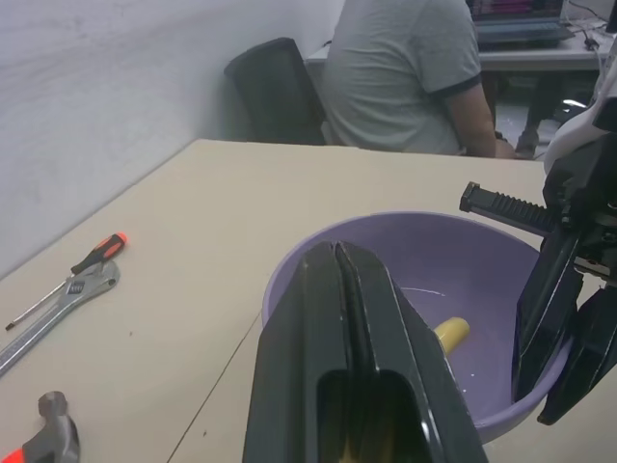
- Give me the depth of the dark chair at pixel <275, 91>. In m, please.
- about 0.921 metres
- Estimate how far from the lens the surface at <48, 123> is. In m, please.
- about 0.526 metres
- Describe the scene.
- A black gripper reaches over a purple bowl holding a yellow object, with another dark robotic gripper at the right. A screwdriver, an adjustable wrench and a hammer lie on the left side of the table. In the background, a person in a grey shirt sits facing away near a dark chair.
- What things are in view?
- Bowl, yellow object, screwdriver, wrench, hammer, grippers, chair, person, tables
- How far from the camera would you say the person at pixel <405, 71> is, in m?
- about 0.831 metres
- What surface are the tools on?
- They are on a beige tabletop next to a pale wall.
- Tell me how far into the scene the surface at <377, 428> sits, measured from the camera. In m, please.
- about 0.062 metres
